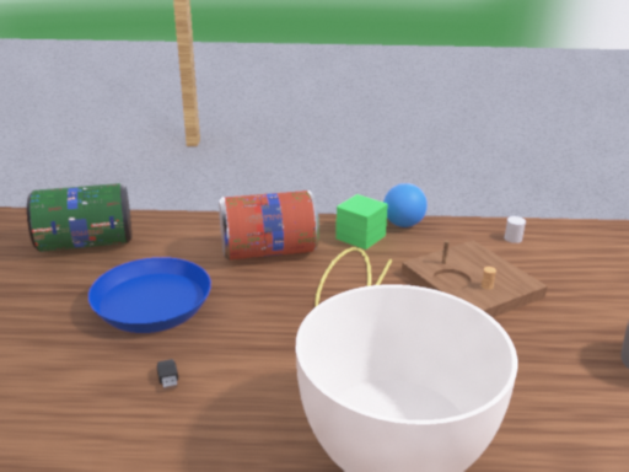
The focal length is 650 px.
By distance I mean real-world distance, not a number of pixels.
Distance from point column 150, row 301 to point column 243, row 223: 13.4 cm
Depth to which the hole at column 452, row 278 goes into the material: 0.5 cm
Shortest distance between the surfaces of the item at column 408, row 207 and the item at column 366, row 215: 1.3 cm
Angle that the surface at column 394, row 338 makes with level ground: 76 deg
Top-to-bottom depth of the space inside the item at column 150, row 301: 1.6 cm
